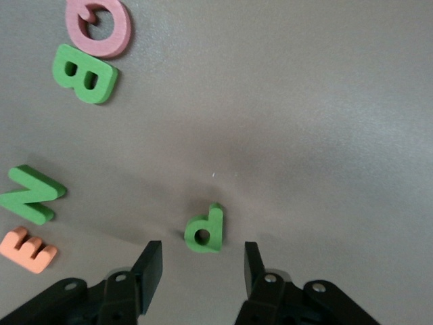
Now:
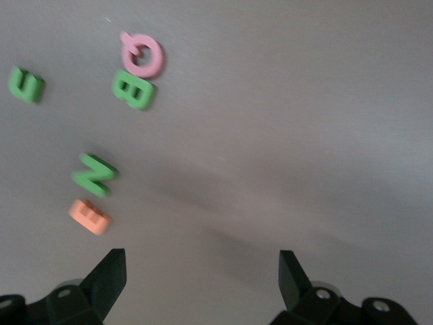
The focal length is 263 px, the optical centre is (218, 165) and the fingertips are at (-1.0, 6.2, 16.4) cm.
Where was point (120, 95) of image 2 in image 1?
[65, 82]
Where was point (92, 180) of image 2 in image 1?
[28, 203]
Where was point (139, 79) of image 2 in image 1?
[94, 59]
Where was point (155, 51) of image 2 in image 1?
[118, 18]
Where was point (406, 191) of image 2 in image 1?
out of view
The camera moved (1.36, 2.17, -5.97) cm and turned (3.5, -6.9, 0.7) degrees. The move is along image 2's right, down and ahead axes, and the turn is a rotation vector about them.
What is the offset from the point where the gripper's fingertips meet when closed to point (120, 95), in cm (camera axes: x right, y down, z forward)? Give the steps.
Same point in image 1: (65, 82)
Lens distortion: small
With the camera's turn undone = (65, 82) rotated by (-3.5, 6.9, -0.7) degrees = (106, 105)
Shift in x = 106 - 120 = -14 px
Pixels from centre = 106 - 218 = -112 px
Depth = (focal length * move right - pixels from centre * move ahead) / shift = (263 * 1.36 - (-112) * (-5.97)) / (-14) = (357.68 - 668.64) / (-14) = -310.96 / (-14) = 22.2 cm
Right of the camera ≈ -8.4 cm
Down from the camera ≈ -6.0 cm
Offset = (right, down, depth) - fingertips = (-8.4, -6.0, 22.2) - (-1.0, 6.2, 16.4) = (-7.4, -12.2, 5.8) cm
Between the fingers? no
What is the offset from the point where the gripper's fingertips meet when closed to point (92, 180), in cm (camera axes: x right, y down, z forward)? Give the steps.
Same point in image 1: (28, 203)
Lens distortion: small
With the camera's turn undone = (28, 203) rotated by (-3.5, 6.9, -0.7) degrees = (71, 218)
Shift in y = 218 - 180 = 38 px
Pixels from centre = 218 - 165 = 53 px
Depth = (focal length * move down - pixels from centre * move ahead) / shift = (263 * 2.17 - 53 * (-5.97)) / 38 = (570.71 - (-316.41)) / 38 = 887.12 / 38 = 23.3 cm
Right of the camera ≈ -11.3 cm
Down from the camera ≈ 1.4 cm
Offset = (right, down, depth) - fingertips = (-11.3, 1.4, 23.3) - (-1.0, 6.2, 16.4) = (-10.3, -4.8, 6.9) cm
Between the fingers? no
